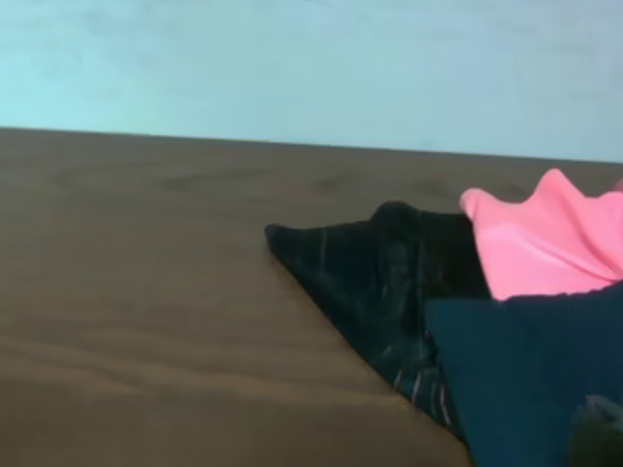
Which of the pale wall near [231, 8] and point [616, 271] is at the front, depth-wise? point [616, 271]
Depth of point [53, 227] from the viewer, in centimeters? 45.3 cm
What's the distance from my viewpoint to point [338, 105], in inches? 22.9 in
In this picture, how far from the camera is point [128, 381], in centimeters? 32.6 cm
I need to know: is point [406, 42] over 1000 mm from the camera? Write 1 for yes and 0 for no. 0
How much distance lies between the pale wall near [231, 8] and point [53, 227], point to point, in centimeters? 24.8 cm
